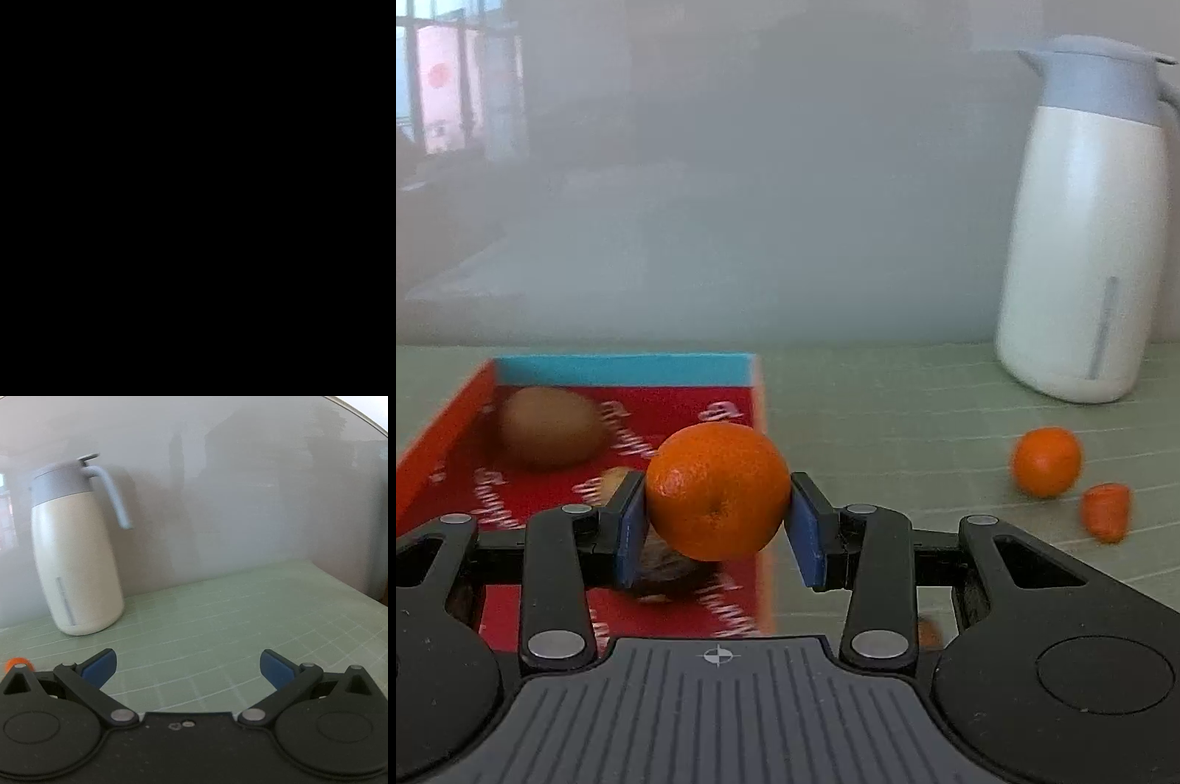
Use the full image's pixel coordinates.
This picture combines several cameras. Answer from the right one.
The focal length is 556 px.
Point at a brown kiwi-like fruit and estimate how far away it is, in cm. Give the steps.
Location: (550, 430)
Edge pixels: (497, 427), (609, 427)
Apparent span = 609 − 497 = 112 px
Actual span ≈ 6.4 cm
Depth = focal length × actual span ÷ apparent span = 556 × 6.4 ÷ 112 = 31.8 cm
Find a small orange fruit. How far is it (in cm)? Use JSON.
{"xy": [1107, 511], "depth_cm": 23.1}
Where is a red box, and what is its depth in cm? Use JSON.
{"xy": [425, 456], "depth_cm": 24.6}
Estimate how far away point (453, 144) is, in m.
0.45
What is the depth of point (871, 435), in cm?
34.0
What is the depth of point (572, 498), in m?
0.29
